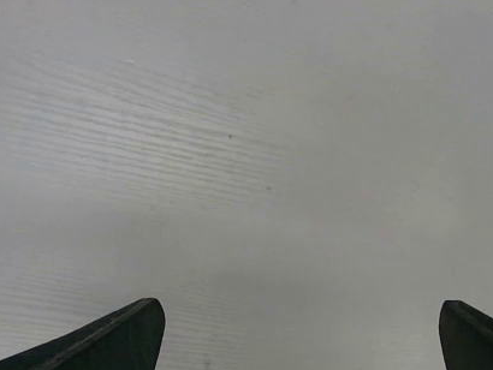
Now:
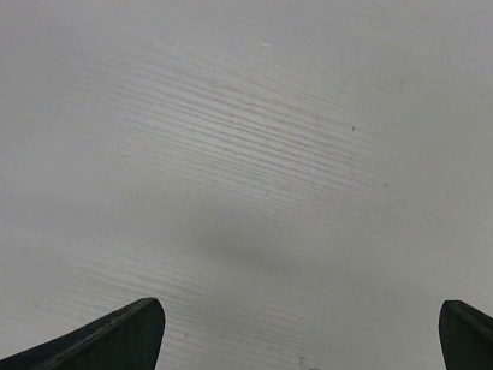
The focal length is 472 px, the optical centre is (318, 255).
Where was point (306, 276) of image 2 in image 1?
[200, 284]
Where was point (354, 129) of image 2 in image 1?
[230, 137]
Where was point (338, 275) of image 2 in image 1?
[232, 279]
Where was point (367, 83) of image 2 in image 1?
[238, 92]
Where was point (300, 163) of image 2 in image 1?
[181, 176]
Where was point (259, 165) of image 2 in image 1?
[139, 181]
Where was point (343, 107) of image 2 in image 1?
[217, 117]
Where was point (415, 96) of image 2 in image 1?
[286, 101]
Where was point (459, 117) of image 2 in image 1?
[331, 117]
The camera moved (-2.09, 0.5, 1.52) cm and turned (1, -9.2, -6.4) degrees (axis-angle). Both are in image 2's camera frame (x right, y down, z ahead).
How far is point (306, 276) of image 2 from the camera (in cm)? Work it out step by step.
Same point in image 1: (200, 284)
Lens distortion: small
With the camera's turn undone = (200, 284) rotated by (-1, 9.2, 6.4) degrees = (275, 283)
Parallax in x = 275 - 306 = -31 px
Pixels from centre = 275 - 318 = -43 px
Depth = (focal length × move right - pixels from centre × move ahead) / parallax = (472 × (-2.09) - (-43) × 1.52) / (-31) = (-986.48 - (-65.36)) / (-31) = -921.12 / (-31) = 29.7 cm
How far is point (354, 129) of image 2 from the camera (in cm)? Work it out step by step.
Same point in image 1: (230, 137)
Lens distortion: small
With the camera's turn undone = (230, 137) rotated by (-1, 9.2, 6.4) degrees = (320, 143)
Parallax in x = 320 - 354 = -34 px
Pixels from centre = 320 - 318 = 2 px
Depth = (focal length × move right - pixels from centre × move ahead) / parallax = (472 × (-2.09) - 2 × 1.52) / (-34) = (-986.48 - 3.04) / (-34) = -989.52 / (-34) = 29.1 cm
